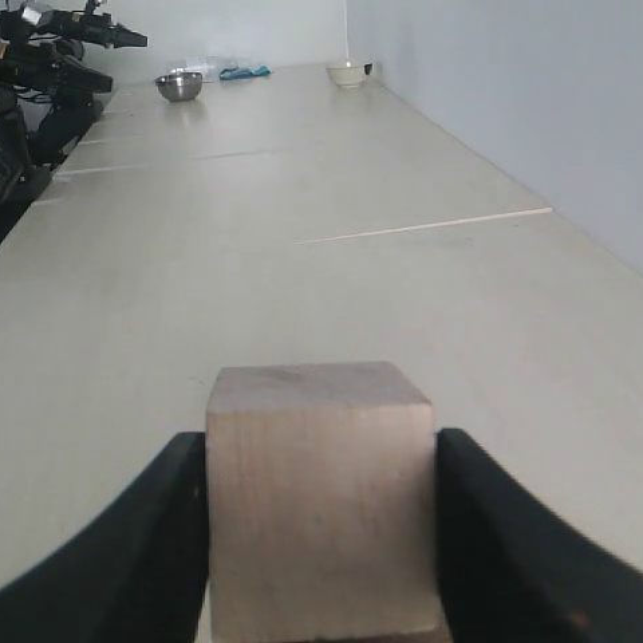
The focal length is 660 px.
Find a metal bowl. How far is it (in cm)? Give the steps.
Location: (180, 87)
Edges: (157, 86), (201, 86)
Size in the image = 201 − 157 = 44 px
Physical size ≈ 11.0 cm
Distance = focal length × physical size ÷ size in the image = 660 × 11.0 ÷ 44 = 165.0 cm
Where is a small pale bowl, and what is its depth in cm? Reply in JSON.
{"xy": [348, 74], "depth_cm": 159.9}
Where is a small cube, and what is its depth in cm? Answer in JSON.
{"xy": [322, 498], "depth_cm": 10.4}
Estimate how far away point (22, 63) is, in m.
1.03
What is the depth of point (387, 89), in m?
1.49
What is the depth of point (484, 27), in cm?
91.7
